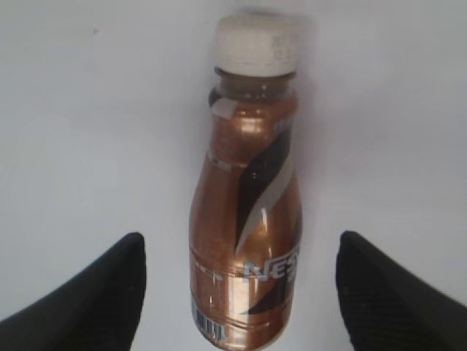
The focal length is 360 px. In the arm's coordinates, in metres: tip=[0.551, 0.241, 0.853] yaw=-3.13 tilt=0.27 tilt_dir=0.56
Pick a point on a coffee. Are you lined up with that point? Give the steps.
Coffee: pixel (248, 212)
Where the gripper would land: (259, 199)
Offset right in the image: about -0.004 m
Offset up in the image: about -0.006 m
Image right, in the arm's axes = (cos(yaw), sin(yaw)) = (cos(-3.13), sin(-3.13)) = (-1.000, -0.012)
Image up, in the arm's axes = (-sin(yaw), cos(yaw)) = (0.012, -1.000)
Move = offset right * image right + offset up * image up = -0.004 * (-1.000, -0.012) + (-0.006) * (0.012, -1.000) = (0.004, 0.006) m
Target = tip + move = (0.551, 0.241) + (0.004, 0.006) = (0.555, 0.247) m
Length of the move = sqrt(0.004^2 + 0.006^2) = 0.007 m
Lined up (within 0.02 m)? 0.007 < 0.02, so yes
